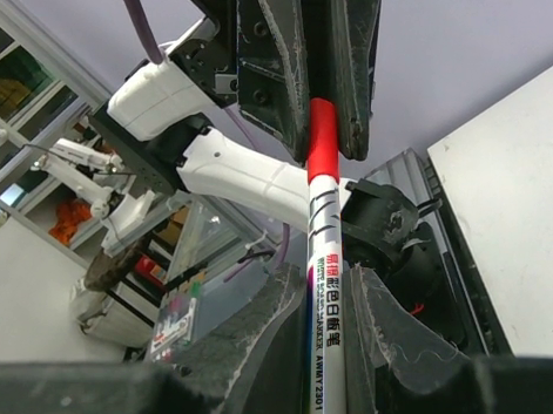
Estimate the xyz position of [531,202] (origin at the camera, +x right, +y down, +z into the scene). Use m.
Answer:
(0.286, -0.005, 0.543)

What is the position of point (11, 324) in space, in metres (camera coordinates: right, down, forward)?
(-1.240, 0.555, 2.540)

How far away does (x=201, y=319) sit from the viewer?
89.2 cm

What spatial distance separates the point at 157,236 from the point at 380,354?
76.36 inches

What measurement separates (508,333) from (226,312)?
1.632ft

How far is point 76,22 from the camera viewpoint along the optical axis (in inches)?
26.73

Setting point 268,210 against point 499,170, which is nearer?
point 268,210

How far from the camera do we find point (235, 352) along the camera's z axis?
8.2 centimetres

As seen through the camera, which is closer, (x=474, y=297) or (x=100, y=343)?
(x=474, y=297)

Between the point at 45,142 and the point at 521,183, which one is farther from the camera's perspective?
the point at 45,142

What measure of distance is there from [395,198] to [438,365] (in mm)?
446

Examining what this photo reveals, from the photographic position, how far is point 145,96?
18.85 inches

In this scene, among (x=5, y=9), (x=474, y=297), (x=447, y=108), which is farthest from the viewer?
(x=447, y=108)

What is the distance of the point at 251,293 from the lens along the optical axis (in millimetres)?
835

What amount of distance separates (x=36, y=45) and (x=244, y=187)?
1.150 ft

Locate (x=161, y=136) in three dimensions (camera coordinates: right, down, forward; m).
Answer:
(-0.121, -0.075, 0.563)

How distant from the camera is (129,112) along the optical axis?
1.702ft

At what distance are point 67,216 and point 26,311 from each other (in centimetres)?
61.6

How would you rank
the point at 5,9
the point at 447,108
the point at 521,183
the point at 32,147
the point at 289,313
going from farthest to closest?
the point at 32,147
the point at 447,108
the point at 5,9
the point at 521,183
the point at 289,313

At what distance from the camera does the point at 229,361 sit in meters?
0.078

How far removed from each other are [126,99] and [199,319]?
1.612 ft

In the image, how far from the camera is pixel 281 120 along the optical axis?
0.224m

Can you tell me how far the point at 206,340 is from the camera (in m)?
0.090
